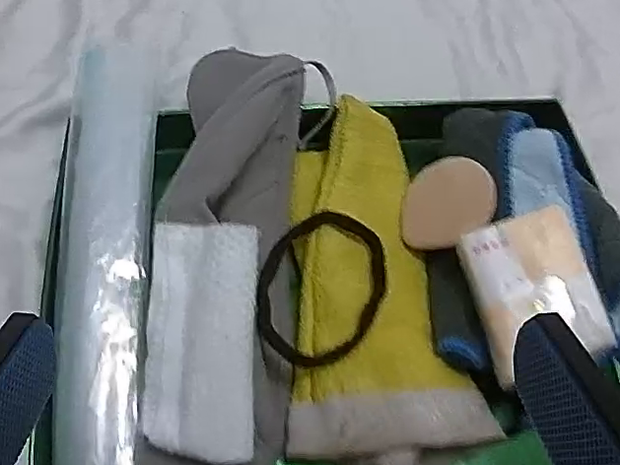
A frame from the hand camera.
To push the grey pouch toward the beige puff, should I put my hand on the left or right side of the grey pouch, as seen from the camera?
A) left B) right
A
If you're looking at the tissue packet at (x=530, y=279) in the image and want to look at the grey pouch next, which way do you shift your gaze, right or left?
A) left B) right
A
Splitting the photo down the middle, which half would be wrong to throw away if the tissue packet at (x=530, y=279) is needed, left or right?
A) right B) left
A
